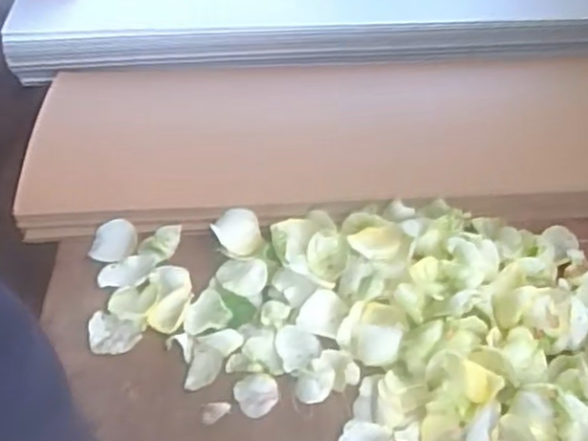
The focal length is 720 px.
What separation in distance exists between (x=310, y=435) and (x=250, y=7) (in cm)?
52.3

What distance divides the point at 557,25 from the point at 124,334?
23.55 inches

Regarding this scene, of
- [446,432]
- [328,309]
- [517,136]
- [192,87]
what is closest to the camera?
[446,432]

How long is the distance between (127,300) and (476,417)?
0.32m

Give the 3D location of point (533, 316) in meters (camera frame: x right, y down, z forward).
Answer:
(0.205, 0.081, 0.611)

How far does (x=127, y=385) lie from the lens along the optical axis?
629 millimetres

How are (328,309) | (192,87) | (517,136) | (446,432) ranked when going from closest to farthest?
(446,432) → (328,309) → (517,136) → (192,87)

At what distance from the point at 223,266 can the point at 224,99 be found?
0.698 feet

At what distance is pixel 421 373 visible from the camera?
0.60m

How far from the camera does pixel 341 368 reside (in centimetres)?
61.7

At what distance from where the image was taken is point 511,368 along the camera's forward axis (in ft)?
1.93

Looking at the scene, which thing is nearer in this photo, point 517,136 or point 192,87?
point 517,136

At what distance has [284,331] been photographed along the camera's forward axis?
63.2 cm

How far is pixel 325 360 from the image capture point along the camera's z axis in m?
0.62

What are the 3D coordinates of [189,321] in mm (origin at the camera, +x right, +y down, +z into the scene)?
(-90, 87, 649)

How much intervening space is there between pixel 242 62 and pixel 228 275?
286 millimetres

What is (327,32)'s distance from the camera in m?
0.82

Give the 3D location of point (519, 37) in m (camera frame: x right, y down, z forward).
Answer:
(0.271, -0.219, 0.830)

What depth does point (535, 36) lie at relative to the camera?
2.722 ft

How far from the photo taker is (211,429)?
0.60 metres

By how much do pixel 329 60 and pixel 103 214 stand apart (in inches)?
12.54

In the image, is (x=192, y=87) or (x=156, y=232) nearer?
(x=156, y=232)

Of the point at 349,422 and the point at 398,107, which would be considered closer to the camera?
the point at 349,422
